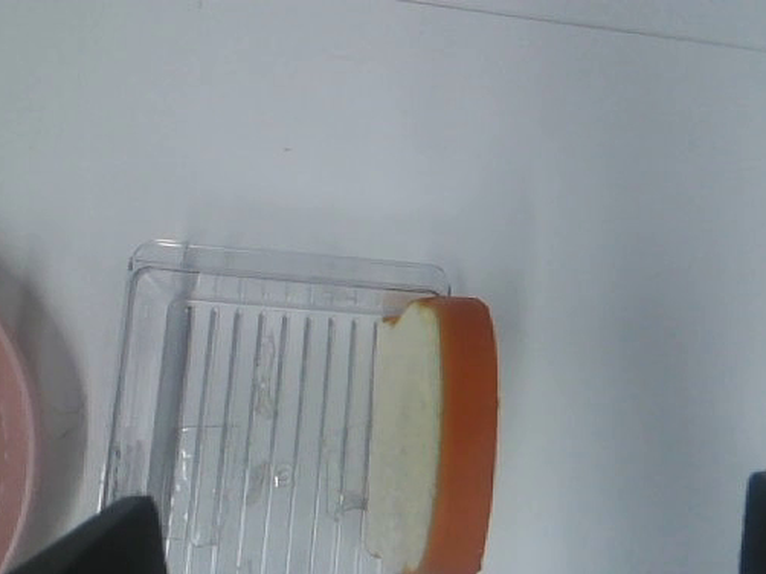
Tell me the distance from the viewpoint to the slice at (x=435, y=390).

24.4 centimeters

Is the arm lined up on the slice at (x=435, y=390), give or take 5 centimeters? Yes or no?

Yes

